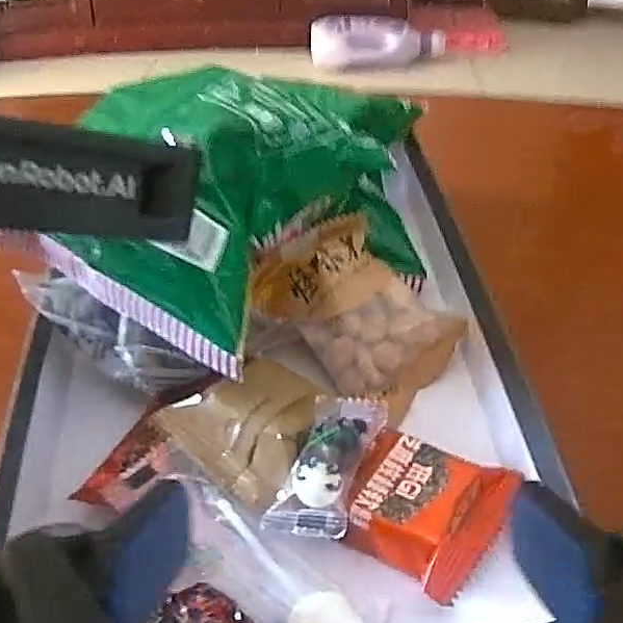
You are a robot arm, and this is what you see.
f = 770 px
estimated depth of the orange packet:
234mm.
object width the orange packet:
49mm.
